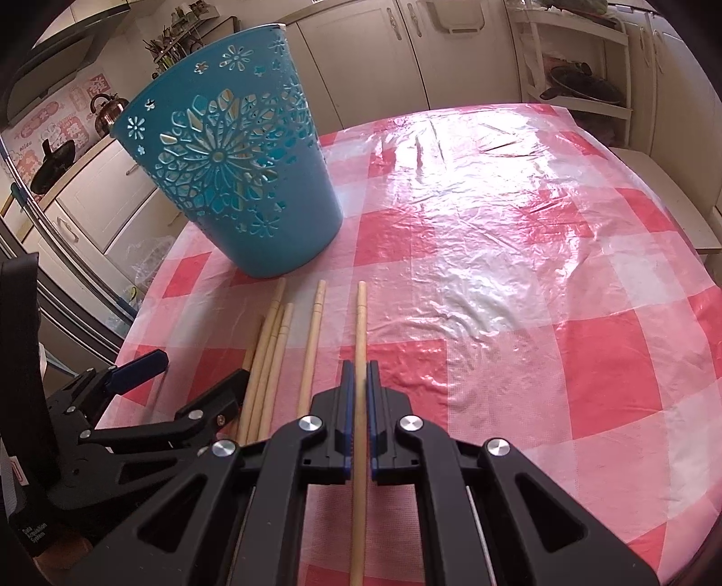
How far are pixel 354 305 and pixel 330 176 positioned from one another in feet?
0.565

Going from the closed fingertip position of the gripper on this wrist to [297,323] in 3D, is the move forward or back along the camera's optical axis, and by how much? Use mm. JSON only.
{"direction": "forward", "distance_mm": 36}

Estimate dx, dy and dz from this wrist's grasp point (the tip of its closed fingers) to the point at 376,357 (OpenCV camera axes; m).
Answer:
(0.006, -0.009, 0.006)

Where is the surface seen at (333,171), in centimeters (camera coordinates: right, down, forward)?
(-2.9, -13.9, 27.1)

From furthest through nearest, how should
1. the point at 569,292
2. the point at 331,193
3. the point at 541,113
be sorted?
the point at 541,113 > the point at 331,193 > the point at 569,292

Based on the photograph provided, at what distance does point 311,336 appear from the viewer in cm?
15.4

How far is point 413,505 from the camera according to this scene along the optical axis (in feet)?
0.289

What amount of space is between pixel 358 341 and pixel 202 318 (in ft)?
0.462

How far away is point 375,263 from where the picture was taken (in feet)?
0.572

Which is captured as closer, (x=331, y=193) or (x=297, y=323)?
(x=297, y=323)

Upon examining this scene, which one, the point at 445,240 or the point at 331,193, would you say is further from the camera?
the point at 331,193

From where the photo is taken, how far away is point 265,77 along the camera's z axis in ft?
0.333

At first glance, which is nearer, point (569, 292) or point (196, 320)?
point (569, 292)

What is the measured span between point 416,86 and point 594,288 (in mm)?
1035

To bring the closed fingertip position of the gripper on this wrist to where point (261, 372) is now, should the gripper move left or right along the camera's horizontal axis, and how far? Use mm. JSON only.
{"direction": "left", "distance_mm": 58}

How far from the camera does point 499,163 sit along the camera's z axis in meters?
0.197

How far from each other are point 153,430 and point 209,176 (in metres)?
0.128

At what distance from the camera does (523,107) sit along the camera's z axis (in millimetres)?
250

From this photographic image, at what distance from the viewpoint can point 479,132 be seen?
0.236 m

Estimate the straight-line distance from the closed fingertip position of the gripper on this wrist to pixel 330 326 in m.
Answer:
0.040

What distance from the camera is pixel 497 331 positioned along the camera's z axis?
12.1 cm

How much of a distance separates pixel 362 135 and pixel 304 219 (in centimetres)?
21.4

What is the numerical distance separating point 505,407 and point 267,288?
6.65 inches

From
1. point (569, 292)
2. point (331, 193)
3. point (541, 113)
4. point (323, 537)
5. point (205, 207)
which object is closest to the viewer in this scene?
point (323, 537)

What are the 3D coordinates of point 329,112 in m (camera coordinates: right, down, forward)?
(-0.132, -0.776, 0.944)

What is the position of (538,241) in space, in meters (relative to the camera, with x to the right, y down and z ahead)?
(0.108, -0.037, 0.142)

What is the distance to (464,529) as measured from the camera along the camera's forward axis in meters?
0.040
